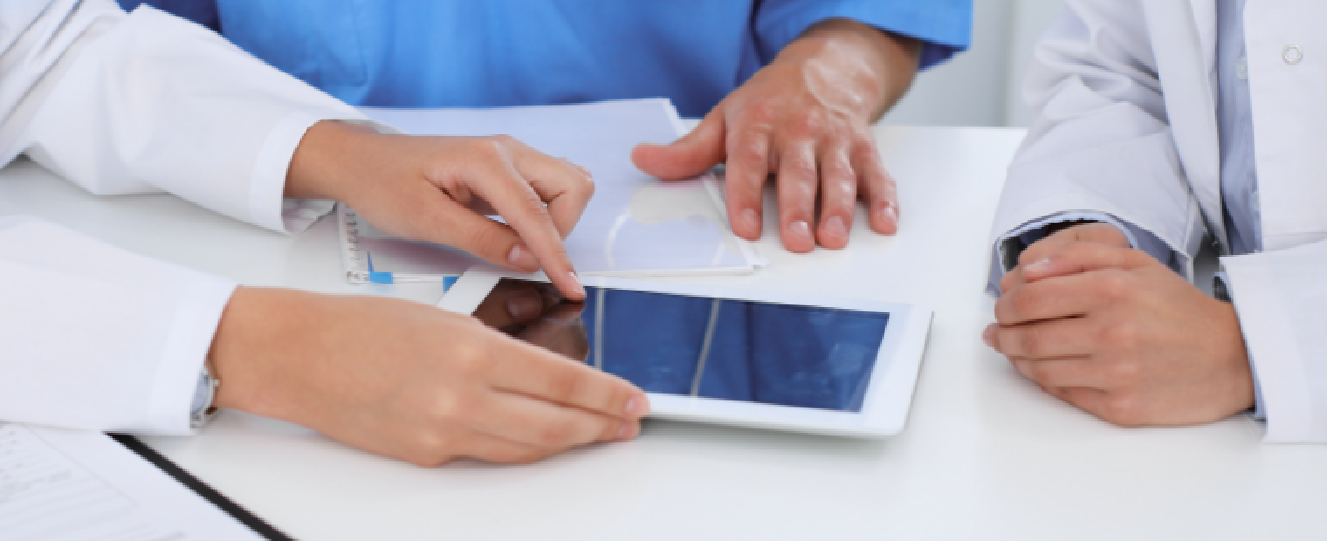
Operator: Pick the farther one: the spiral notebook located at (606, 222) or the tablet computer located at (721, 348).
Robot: The spiral notebook.
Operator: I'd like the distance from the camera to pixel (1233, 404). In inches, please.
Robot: 22.6 in.
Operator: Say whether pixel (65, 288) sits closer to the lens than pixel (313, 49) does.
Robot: Yes.
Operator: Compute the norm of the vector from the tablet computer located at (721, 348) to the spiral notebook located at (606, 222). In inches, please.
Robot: 7.5 in.
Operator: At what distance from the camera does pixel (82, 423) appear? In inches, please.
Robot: 22.0 in.
